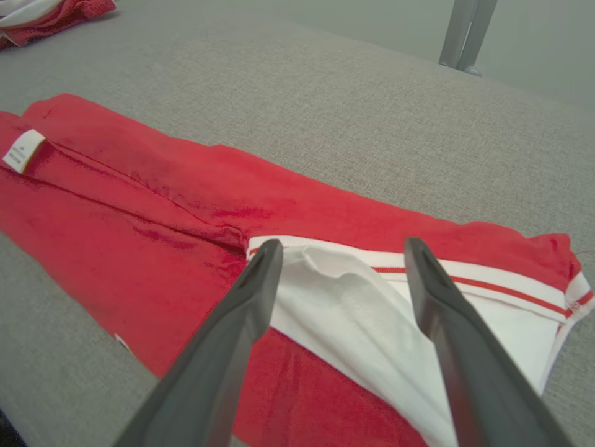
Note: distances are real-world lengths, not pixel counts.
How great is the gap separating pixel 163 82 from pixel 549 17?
0.552 meters

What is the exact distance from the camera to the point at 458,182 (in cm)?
20.8

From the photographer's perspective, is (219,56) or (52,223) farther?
(219,56)

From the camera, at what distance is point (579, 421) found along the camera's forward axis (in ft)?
0.408

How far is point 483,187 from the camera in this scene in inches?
8.05

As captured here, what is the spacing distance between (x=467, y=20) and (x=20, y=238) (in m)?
0.659

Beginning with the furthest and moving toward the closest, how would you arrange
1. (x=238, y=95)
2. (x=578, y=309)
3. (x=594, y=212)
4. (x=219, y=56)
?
1. (x=219, y=56)
2. (x=238, y=95)
3. (x=594, y=212)
4. (x=578, y=309)

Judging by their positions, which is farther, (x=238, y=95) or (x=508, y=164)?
(x=238, y=95)

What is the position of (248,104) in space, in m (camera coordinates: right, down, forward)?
(-0.044, -0.108, 0.281)

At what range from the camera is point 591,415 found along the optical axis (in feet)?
0.408

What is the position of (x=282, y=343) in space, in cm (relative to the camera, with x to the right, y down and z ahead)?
(-0.8, 6.2, 15.9)

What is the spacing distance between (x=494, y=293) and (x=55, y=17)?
57.8 cm

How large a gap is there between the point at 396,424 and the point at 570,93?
60.3 centimetres

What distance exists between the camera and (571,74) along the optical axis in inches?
17.09

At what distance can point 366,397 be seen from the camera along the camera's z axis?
0.465 feet

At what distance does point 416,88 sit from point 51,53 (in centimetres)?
42.7

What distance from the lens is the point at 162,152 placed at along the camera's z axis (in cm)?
22.5

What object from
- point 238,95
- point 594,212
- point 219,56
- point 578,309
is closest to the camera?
point 578,309

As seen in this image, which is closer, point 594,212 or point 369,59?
point 594,212

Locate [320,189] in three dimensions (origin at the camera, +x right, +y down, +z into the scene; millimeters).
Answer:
(16, -24, 210)

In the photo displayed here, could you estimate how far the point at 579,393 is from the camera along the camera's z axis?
130 mm

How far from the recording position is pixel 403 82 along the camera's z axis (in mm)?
291

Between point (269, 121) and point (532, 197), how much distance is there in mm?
212
